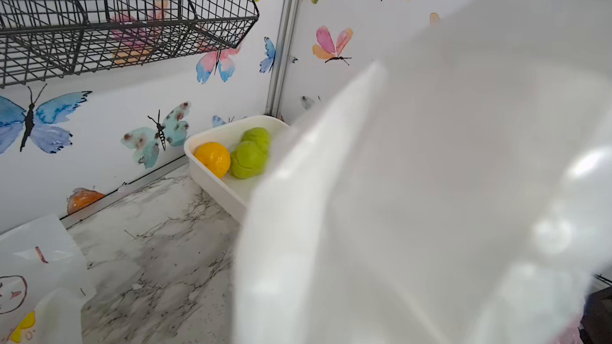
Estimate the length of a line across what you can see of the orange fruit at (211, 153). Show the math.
Physical size ≈ 6.4 cm
Opposite edges: (202, 144), (228, 169)
Size in the image = √((228 − 202)² + (169 − 144)²) = 36 px
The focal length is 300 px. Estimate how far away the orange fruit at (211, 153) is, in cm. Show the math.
Distance = focal length × physical size / size in the image = 300 × 6.4 / 36 = 53.3 cm
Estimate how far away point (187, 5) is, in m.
0.477
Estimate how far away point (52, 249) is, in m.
0.370
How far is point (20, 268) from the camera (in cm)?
34.2
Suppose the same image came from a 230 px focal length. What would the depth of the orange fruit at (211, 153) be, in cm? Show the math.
Distance = focal length × physical size / size in the image = 230 × 6.4 / 36 = 40.9 cm
